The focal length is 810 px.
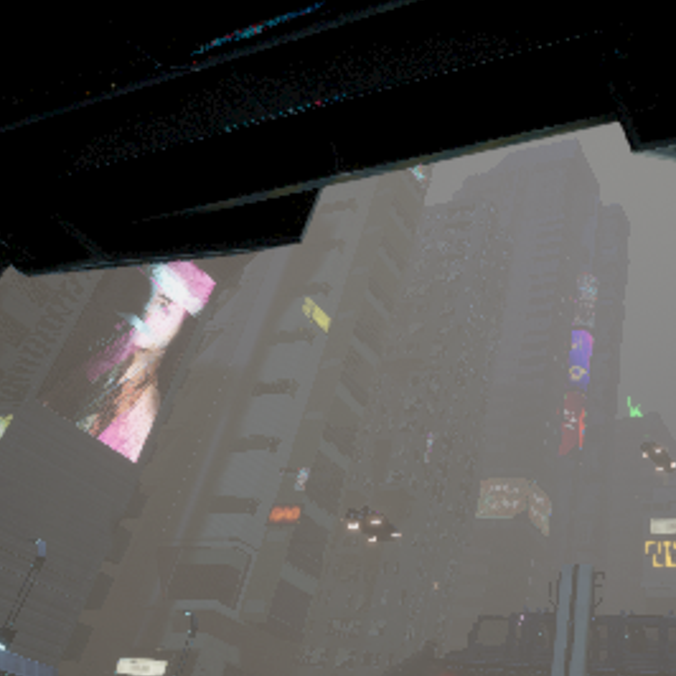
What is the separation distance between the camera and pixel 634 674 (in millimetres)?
48717

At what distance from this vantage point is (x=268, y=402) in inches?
3246

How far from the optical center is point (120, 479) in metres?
54.8

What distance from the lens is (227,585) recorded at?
243 feet

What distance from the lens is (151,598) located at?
76.5 m

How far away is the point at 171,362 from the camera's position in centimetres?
6093

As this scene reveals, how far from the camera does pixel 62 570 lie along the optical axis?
5122 cm

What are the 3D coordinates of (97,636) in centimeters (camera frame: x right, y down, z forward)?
(-1932, 2506, 7751)

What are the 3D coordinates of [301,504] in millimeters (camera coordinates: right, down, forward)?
(-2468, 14624, 76737)

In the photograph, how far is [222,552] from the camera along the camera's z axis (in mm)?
75640

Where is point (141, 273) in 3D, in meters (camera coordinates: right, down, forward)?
(-15.33, -5.71, 71.25)

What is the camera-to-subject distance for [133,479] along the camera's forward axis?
5559cm
